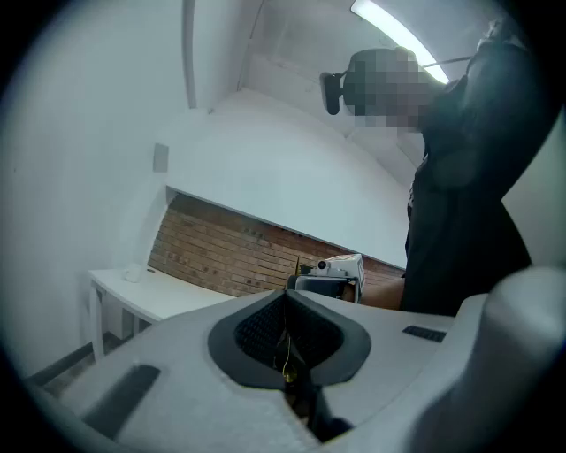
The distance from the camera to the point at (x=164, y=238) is 34.6 inches.
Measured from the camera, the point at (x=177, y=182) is 34.1 inches away.
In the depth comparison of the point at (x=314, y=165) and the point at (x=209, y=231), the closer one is the point at (x=209, y=231).
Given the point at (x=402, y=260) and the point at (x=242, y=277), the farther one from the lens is the point at (x=402, y=260).
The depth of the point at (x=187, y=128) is 36.1 inches.
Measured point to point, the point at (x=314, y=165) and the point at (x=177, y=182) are 51.5 inches apart.
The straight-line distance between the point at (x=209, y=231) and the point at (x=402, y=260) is 103.2 inches.
